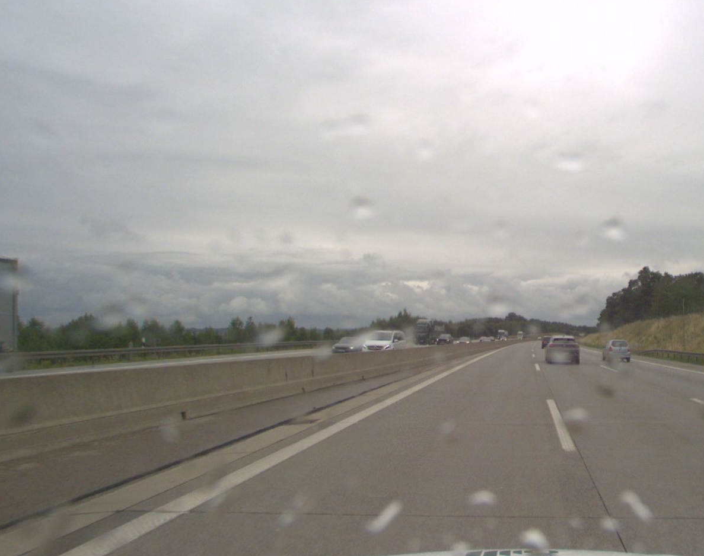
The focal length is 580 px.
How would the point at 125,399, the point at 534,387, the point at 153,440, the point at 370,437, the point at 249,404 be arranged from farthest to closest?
the point at 534,387
the point at 249,404
the point at 125,399
the point at 153,440
the point at 370,437

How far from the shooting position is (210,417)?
452 inches

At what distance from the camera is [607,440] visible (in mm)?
7380

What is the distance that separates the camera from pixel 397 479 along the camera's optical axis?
5.97 meters

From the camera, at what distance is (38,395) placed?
8567 millimetres

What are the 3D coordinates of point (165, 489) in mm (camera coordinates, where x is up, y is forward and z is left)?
(-2109, 6263, 1762)

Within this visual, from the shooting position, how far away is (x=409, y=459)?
6.93 meters

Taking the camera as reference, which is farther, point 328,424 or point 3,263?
point 3,263

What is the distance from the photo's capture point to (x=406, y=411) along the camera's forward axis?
11.4m

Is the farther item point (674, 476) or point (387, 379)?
point (387, 379)

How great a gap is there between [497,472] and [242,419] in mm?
6074

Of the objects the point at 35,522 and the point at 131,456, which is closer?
the point at 35,522

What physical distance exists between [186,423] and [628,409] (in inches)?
326

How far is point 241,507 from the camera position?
543 cm

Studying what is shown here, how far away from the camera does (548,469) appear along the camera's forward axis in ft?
19.7

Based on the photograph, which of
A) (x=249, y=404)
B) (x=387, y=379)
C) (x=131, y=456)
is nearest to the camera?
(x=131, y=456)

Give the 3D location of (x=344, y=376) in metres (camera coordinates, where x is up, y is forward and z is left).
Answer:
(-3.14, 18.91, 0.06)

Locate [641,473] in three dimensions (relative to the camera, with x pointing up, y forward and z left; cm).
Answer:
(-208, 553, -311)

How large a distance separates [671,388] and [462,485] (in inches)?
485

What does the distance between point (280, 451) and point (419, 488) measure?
109 inches

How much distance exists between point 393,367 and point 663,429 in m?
16.3

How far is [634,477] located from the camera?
5.37 meters

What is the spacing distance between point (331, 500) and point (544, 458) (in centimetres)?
275
